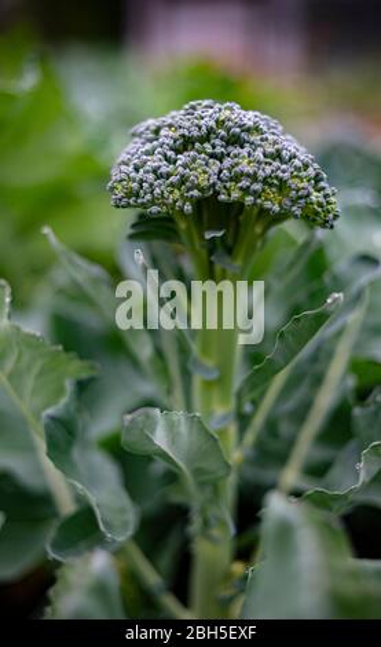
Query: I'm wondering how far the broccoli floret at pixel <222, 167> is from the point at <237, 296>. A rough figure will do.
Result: 7 centimetres
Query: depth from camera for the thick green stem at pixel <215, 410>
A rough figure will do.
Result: 55 centimetres
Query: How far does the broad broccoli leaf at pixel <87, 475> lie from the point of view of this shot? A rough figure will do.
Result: 56 centimetres
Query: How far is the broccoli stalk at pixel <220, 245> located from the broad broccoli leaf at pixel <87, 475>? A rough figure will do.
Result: 13 centimetres
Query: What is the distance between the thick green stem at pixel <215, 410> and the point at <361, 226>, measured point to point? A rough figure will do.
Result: 16 centimetres
